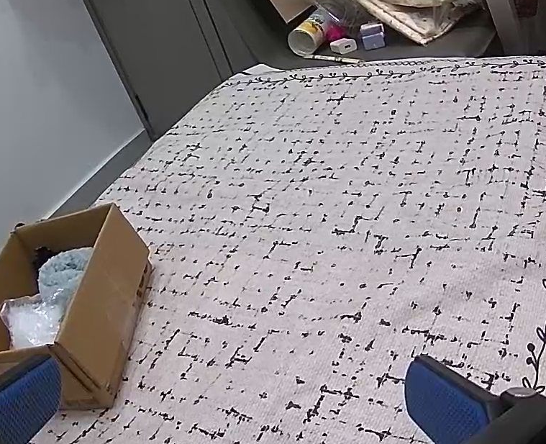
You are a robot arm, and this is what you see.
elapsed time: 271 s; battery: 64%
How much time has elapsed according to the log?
The elapsed time is 271 s.
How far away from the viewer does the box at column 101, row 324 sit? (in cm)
47 cm, roughly.
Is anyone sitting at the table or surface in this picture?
No, nobody can be seen there.
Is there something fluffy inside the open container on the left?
Yes, there is a fluffy, pale bluish-grey item inside it.
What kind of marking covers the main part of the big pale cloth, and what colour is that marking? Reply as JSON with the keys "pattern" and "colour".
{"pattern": "broken, sketchy grid lines", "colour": "black"}
